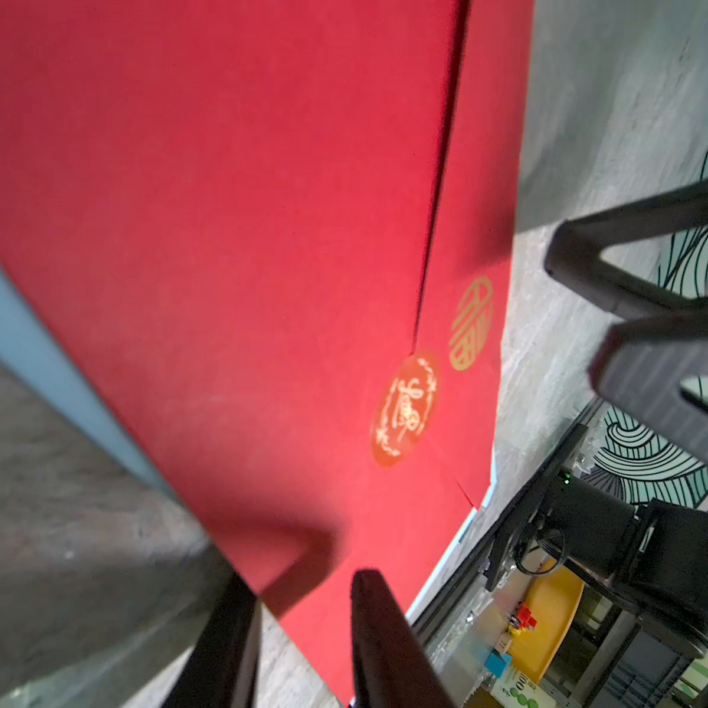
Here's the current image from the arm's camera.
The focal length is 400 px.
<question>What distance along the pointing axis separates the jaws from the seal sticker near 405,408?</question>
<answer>1.5 in</answer>
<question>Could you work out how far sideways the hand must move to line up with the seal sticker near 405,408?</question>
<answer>Right: 1.2 in</answer>
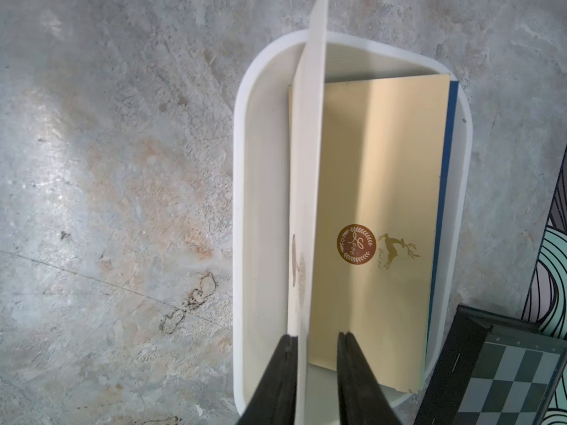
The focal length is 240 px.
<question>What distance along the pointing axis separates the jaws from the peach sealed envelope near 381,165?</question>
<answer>3.0 in</answer>
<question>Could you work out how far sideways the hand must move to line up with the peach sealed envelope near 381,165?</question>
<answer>Right: 1.6 in</answer>
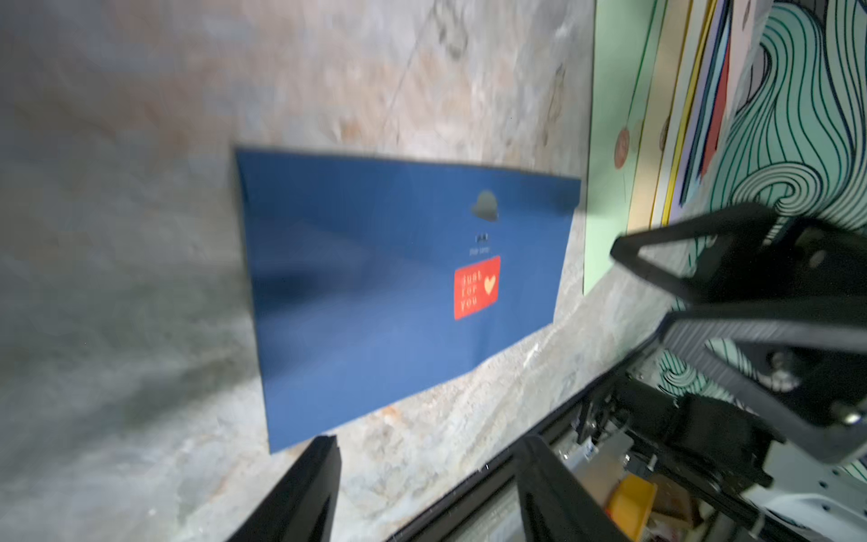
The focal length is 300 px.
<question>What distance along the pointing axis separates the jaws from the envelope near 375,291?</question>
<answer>2.2 in</answer>
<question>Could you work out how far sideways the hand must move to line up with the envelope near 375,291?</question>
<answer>Left: 0.9 in</answer>
